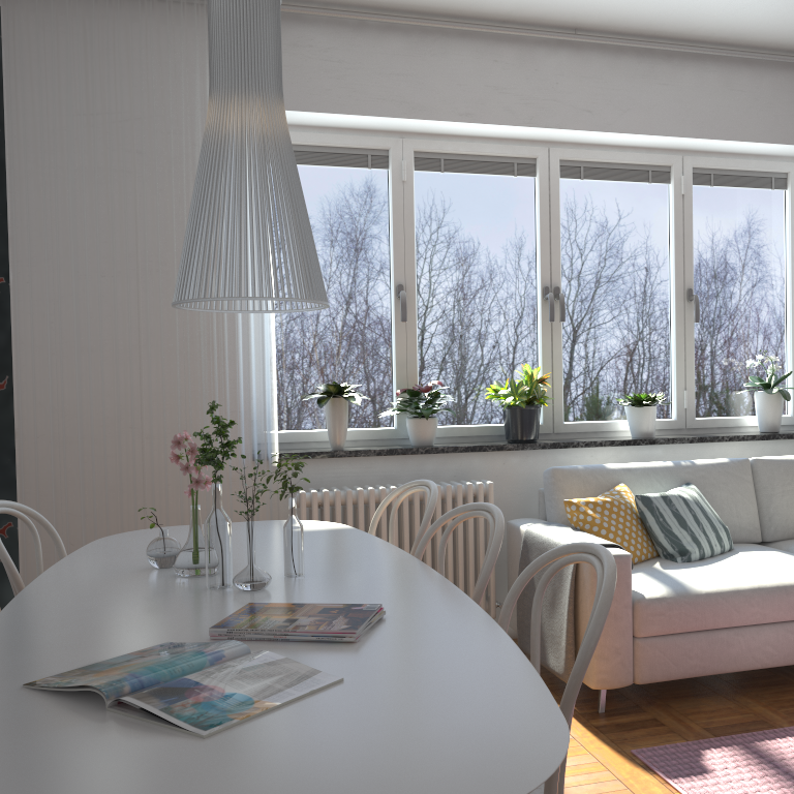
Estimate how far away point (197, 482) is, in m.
2.15
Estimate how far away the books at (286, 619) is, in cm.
169.8
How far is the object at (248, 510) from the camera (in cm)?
201.8
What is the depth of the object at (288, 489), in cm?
217.5
